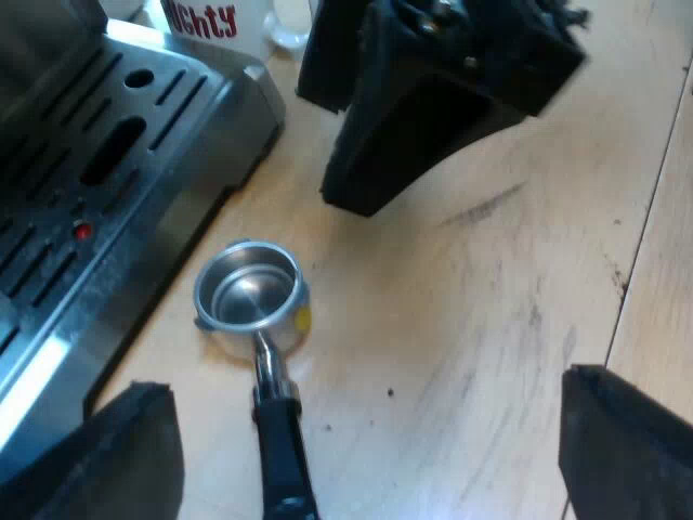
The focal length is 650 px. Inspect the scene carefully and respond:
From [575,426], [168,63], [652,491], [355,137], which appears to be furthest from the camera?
[168,63]

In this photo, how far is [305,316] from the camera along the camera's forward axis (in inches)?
14.41

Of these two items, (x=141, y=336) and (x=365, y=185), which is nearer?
(x=365, y=185)

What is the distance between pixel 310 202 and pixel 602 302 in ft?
0.625

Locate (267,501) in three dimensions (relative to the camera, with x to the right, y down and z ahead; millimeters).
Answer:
(-40, 103, 304)

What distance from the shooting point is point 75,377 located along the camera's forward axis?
1.084 ft

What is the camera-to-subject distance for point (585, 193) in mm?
421

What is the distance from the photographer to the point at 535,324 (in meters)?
0.374

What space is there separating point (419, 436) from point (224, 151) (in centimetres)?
20.5

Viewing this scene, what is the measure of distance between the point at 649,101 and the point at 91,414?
412mm

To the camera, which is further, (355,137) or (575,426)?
(355,137)

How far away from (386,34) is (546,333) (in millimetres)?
233

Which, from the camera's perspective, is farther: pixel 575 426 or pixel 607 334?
pixel 607 334

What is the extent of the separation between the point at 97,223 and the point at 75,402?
95 mm

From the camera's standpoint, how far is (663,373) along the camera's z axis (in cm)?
35.4

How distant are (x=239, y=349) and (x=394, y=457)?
0.100 metres

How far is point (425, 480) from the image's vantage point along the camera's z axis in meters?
0.332

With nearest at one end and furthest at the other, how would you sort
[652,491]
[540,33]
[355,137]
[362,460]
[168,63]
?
1. [652,491]
2. [540,33]
3. [355,137]
4. [362,460]
5. [168,63]

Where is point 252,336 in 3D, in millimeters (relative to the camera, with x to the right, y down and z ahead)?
(-53, 31, 342)

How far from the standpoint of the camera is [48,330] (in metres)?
0.326

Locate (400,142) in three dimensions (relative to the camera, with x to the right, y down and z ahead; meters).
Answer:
(0.014, -0.042, 0.207)

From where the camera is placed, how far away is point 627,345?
36.4 cm

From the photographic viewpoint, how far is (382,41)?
0.187m
